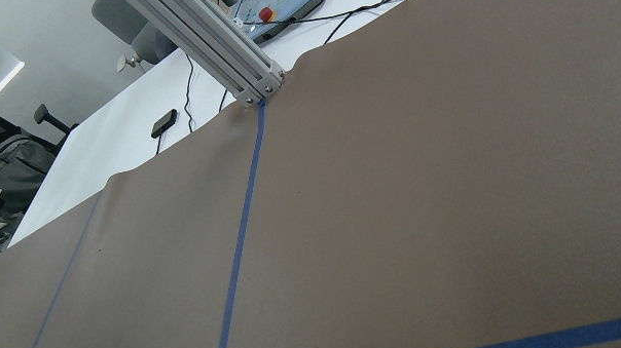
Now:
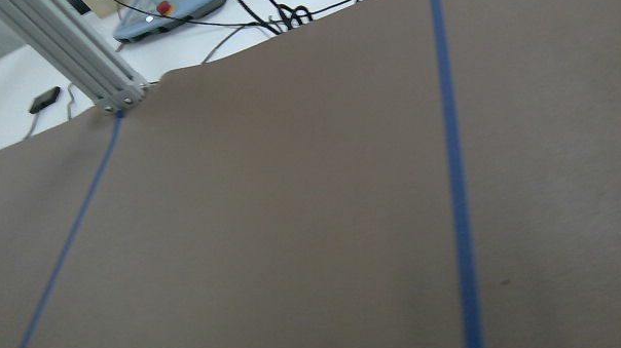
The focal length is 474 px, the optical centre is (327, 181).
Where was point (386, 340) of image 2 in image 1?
[616, 270]
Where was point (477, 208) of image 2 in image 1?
out of view
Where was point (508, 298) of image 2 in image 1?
out of view
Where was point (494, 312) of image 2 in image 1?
out of view
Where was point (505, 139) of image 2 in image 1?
out of view
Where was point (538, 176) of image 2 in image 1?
out of view
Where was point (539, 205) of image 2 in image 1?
out of view
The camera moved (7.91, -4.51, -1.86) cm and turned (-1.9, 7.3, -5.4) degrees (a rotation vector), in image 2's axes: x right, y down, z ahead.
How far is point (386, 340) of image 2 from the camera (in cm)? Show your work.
Match in image 1: (616, 270)
Lens distortion: small
Without the rotation = (616, 270) rotated by (1.9, -7.3, 5.4) degrees = (529, 271)
Parallax in x = 529 − 386 = 143 px
Pixels from centre = 529 − 327 = 202 px
Depth = (focal length × move right − pixels from centre × move ahead) ÷ parallax = (474 × 7.91 − 202 × (-1.86)) ÷ 143 = (3749.34 − (-375.72)) ÷ 143 = 4125.06 ÷ 143 = 28.8 cm
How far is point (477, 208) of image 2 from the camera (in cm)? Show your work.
Match in image 1: out of view, so can't triangulate
Depth by eye ≈ 30.7 cm
